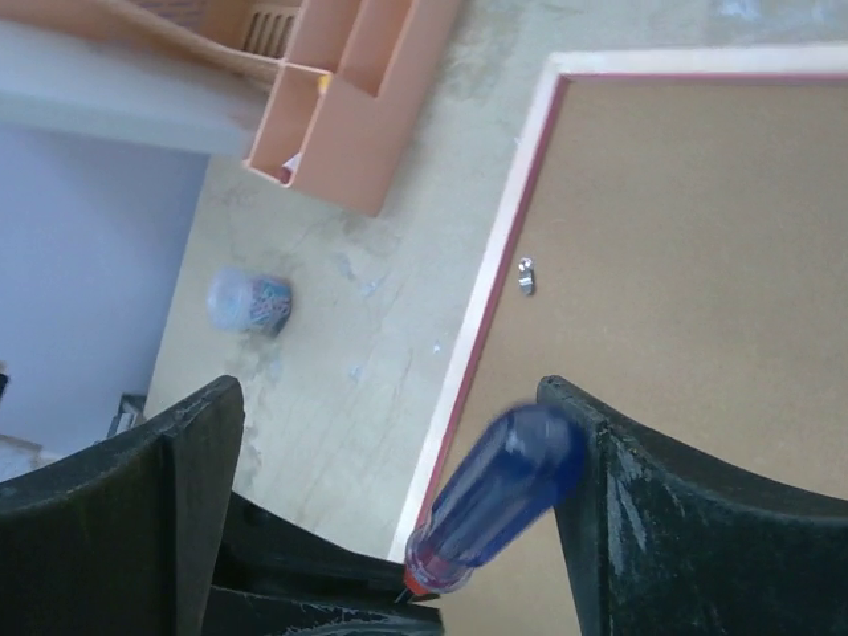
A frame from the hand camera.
<question>After a 20 inches push forward along its pointing axis, is the end effector still shy of the small metal clip? Return a boolean.</question>
<answer>false</answer>
<question>What distance is the screwdriver from the robot's fingertips? Measure in inches. Reply in plain English.</question>
<answer>The screwdriver lies roughly 2 inches from the fingertips.</answer>
<question>Is the small metal clip positioned to the left or right of the gripper in this frame? Reply in plain English.</question>
<answer>Aligning the TCP with the small metal clip requires a shift to the right.</answer>
